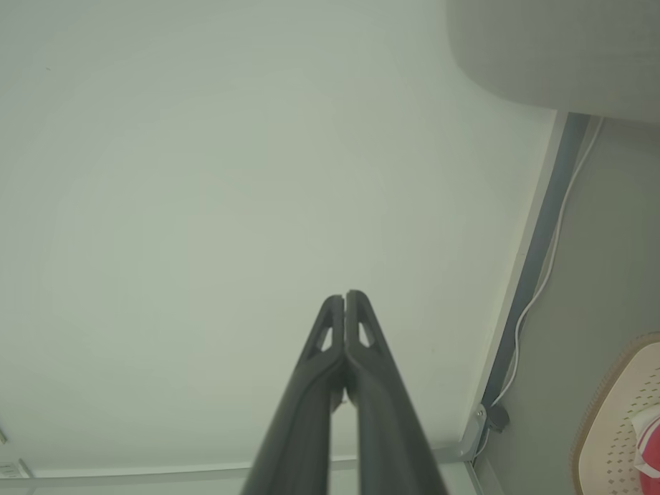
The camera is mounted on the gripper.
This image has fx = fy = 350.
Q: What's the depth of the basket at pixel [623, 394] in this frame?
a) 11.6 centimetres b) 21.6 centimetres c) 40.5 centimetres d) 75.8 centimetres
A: c
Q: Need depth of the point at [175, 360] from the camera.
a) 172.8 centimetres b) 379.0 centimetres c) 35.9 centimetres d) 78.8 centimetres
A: d
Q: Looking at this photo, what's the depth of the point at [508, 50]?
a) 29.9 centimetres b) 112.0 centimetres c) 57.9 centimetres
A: a
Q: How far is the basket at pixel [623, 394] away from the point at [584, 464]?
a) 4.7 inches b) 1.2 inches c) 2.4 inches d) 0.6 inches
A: a
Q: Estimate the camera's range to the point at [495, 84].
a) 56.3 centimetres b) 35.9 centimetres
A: b
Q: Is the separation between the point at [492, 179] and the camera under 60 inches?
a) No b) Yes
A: b
